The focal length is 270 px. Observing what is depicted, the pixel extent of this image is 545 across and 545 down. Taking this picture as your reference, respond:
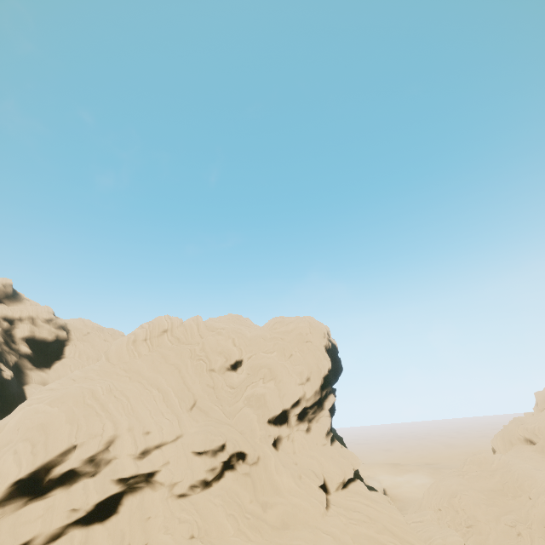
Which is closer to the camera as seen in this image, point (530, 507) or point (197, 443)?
point (197, 443)

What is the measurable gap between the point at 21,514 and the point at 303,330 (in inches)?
1305

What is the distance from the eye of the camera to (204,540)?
23.8 metres

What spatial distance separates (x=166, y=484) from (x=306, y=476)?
1399cm

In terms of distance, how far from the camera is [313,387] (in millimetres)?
34219

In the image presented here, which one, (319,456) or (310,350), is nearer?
(319,456)

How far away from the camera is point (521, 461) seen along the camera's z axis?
6488cm

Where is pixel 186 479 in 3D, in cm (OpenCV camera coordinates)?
(-843, 2014, 2658)

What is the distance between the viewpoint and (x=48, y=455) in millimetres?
24094

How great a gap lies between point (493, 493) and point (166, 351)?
3012 inches

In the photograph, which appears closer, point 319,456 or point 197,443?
point 197,443

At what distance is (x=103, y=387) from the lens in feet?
98.9

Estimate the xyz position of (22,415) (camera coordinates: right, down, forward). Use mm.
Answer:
(-24950, 14324, 27203)

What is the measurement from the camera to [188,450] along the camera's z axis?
2830 cm

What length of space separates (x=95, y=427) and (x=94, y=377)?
941 cm

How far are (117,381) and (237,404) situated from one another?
1494 centimetres

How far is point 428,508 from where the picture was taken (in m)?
65.8

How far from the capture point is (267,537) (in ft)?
78.2

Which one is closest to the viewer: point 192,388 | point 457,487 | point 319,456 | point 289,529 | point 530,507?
point 289,529

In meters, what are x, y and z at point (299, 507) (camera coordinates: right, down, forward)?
(2.52, 22.09, 25.56)

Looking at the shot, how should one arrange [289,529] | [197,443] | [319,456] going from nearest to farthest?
[289,529], [197,443], [319,456]

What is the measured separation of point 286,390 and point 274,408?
2560 mm

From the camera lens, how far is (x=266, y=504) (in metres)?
26.3
